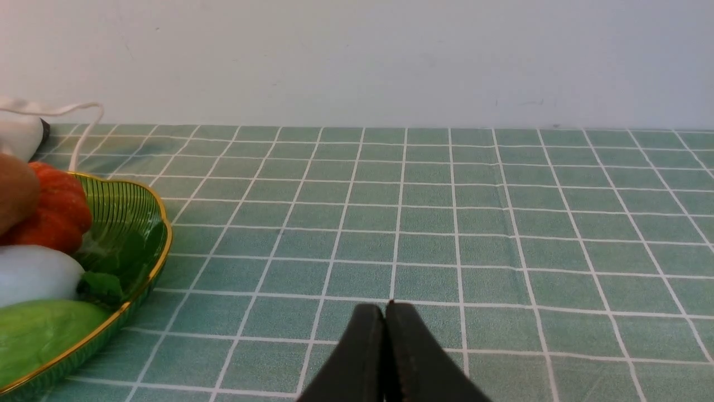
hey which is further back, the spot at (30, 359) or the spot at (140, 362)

The spot at (140, 362)

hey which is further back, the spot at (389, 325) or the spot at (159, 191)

The spot at (159, 191)

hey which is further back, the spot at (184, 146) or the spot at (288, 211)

The spot at (184, 146)

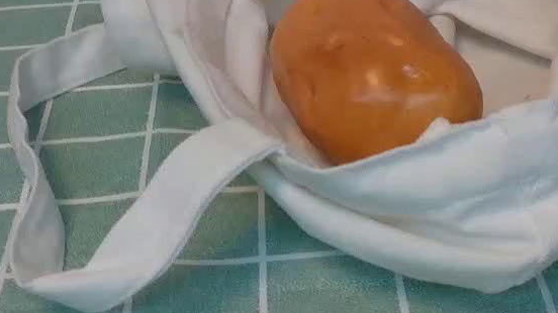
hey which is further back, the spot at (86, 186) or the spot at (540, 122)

The spot at (86, 186)

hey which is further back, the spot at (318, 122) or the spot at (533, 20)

The spot at (533, 20)

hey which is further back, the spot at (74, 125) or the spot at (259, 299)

The spot at (74, 125)

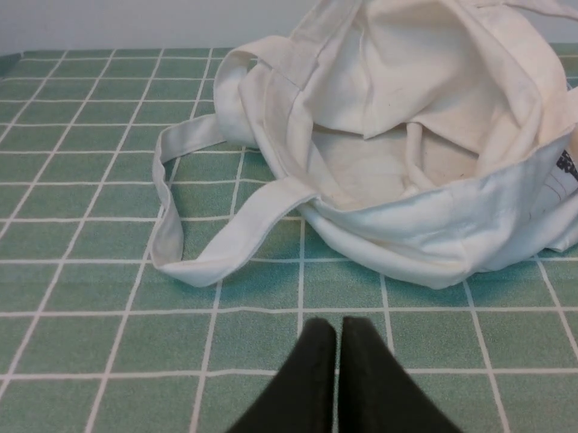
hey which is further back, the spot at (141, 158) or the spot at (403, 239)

The spot at (141, 158)

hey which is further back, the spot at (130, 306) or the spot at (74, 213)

The spot at (74, 213)

